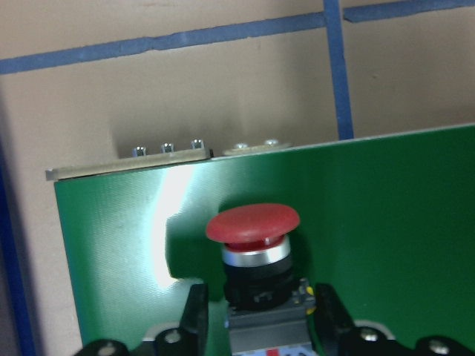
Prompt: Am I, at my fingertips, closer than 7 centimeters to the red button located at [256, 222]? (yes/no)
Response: yes

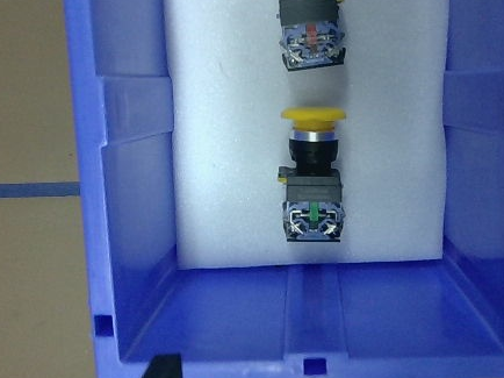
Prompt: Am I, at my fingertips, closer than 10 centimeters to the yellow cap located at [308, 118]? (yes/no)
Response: no

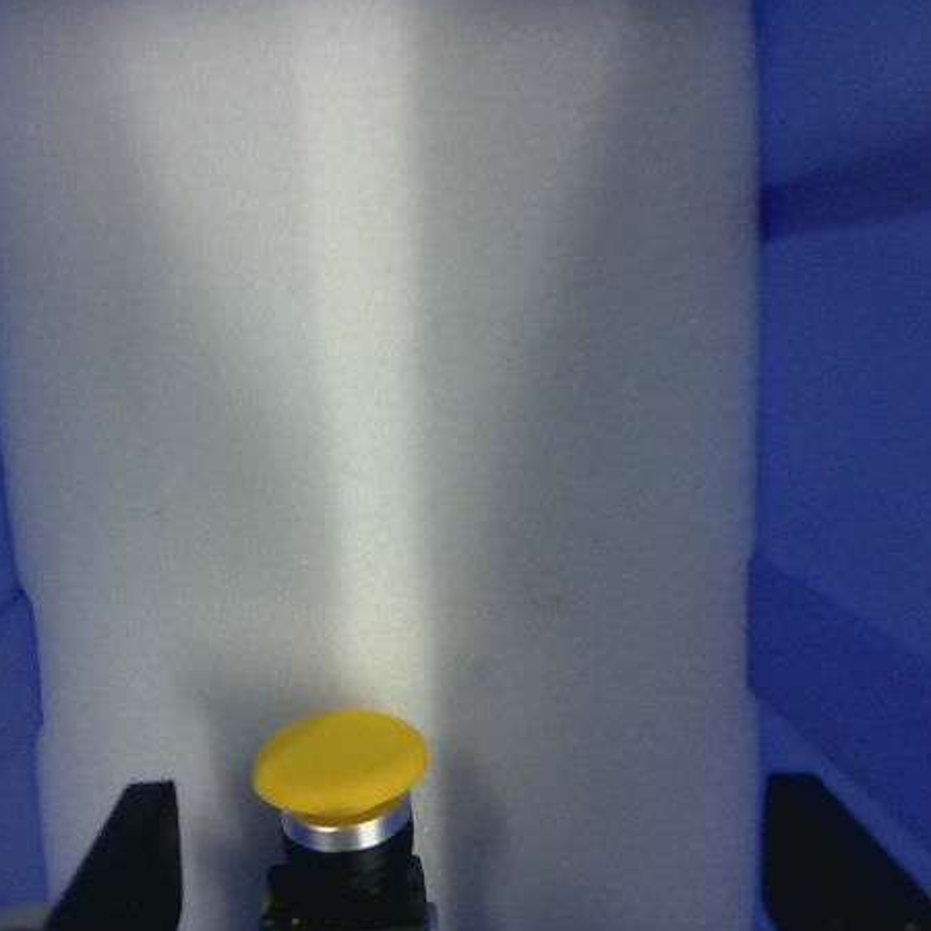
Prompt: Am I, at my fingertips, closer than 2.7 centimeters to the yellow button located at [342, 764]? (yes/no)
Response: no

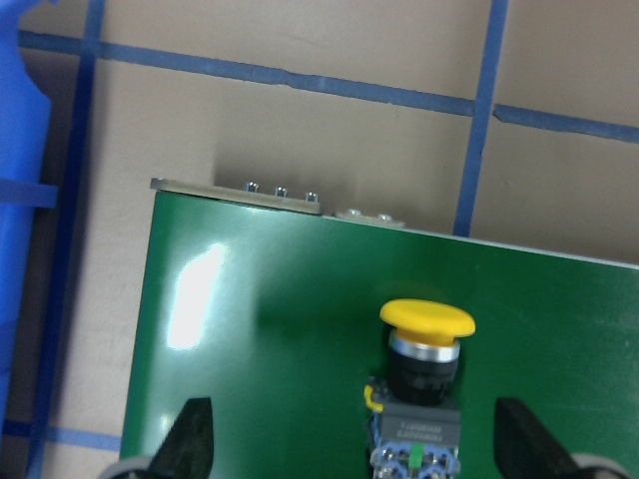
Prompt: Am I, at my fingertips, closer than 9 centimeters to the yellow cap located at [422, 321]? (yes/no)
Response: yes

